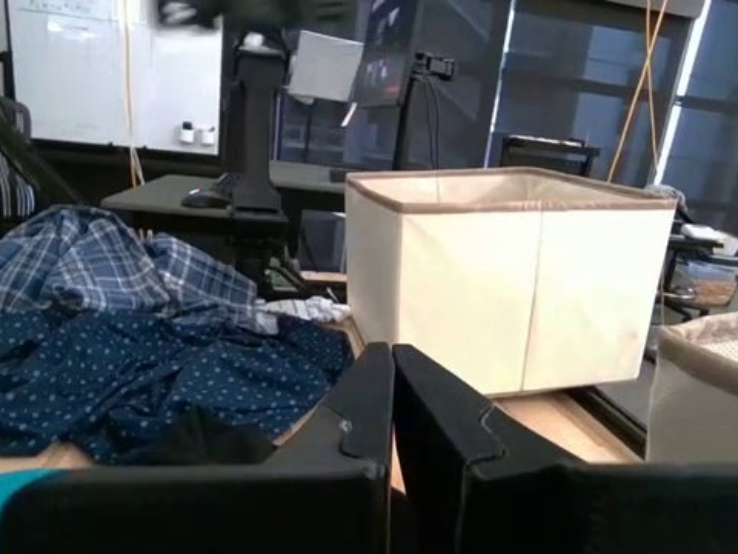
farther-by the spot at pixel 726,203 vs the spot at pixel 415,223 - 398 centimetres
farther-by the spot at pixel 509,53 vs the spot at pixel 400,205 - 328 centimetres
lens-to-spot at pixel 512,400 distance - 54 centimetres
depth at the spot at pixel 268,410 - 42 centimetres
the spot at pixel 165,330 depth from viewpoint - 50 centimetres
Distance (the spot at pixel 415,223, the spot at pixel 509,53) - 380 centimetres
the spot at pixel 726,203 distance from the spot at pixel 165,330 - 519 centimetres
